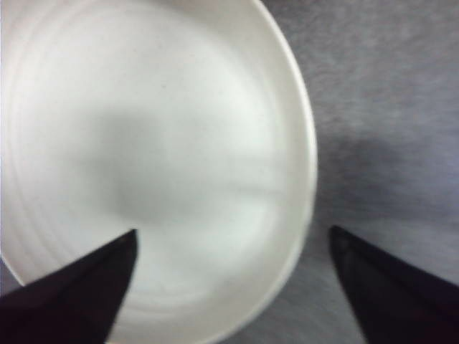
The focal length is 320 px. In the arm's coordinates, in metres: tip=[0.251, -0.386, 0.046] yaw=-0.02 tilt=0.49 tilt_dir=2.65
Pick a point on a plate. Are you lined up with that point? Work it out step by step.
Plate: at (156, 117)
Spot straight below the gripper: (259, 220)
Offset right in the picture ≈ -0.055 m
Offset up in the picture ≈ 0.050 m
Picture right, in the arm's axes = (cos(yaw), sin(yaw)) = (cos(-0.02), sin(-0.02)) = (1.000, -0.020)
Picture up, in the arm's axes = (-sin(yaw), cos(yaw)) = (0.020, 1.000)
Move = offset right * picture right + offset up * picture up = -0.055 * (1.000, -0.020) + 0.050 * (0.020, 1.000) = (-0.054, 0.051) m
Target = tip + move = (0.251, -0.386) + (-0.054, 0.051) = (0.197, -0.335) m
Distance to move = sqrt((-0.054)^2 + 0.051^2) = 0.074 m
Lined up (within 0.02 m)? 0.074 >= 0.02, so no
